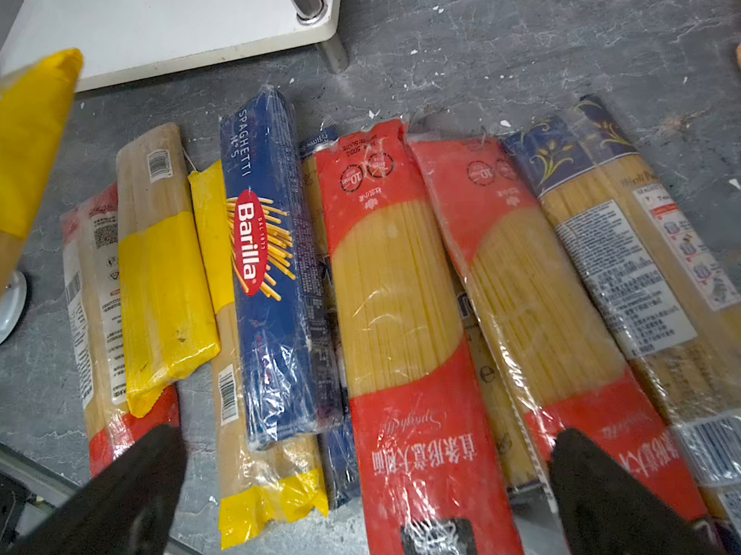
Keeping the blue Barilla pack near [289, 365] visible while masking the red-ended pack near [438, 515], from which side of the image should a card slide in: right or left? right
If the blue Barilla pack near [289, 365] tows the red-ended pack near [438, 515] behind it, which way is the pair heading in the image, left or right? left
